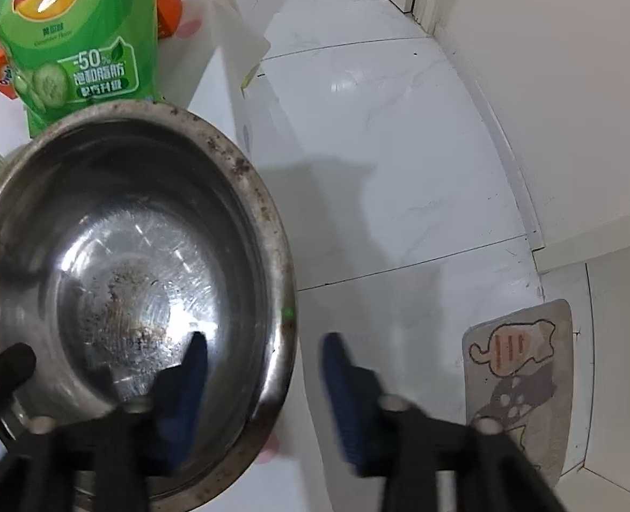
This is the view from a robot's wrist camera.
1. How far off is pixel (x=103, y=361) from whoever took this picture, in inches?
It's about 5.7 in away.
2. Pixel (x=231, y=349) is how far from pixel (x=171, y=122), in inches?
About 4.1 in apart.
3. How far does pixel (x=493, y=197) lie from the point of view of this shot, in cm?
Roughly 89.9 cm.
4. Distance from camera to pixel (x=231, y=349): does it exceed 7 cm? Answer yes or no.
Yes
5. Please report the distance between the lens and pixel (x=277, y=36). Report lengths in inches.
About 40.0 in from the camera.
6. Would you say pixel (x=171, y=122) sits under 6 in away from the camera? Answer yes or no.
Yes
